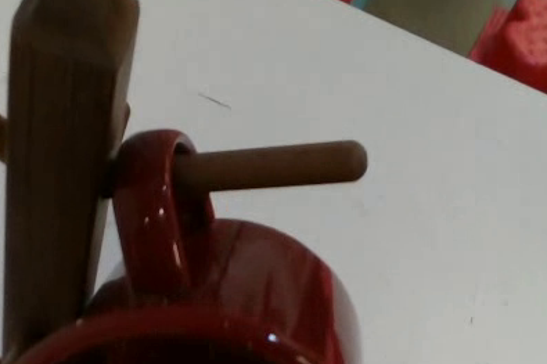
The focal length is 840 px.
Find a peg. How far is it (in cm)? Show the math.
Pixel: (267, 166)
Endpoints: (176, 175), (368, 159)
Apparent size = sqrt((368 - 176)^2 + (175 - 159)^2) = 193 px
Actual size: about 4.3 cm
Depth = focal length * actual size / apparent size = 840 * 4.3 / 193 = 18.7 cm
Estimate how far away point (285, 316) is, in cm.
18.6
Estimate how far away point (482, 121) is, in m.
0.648
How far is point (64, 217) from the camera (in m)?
0.197
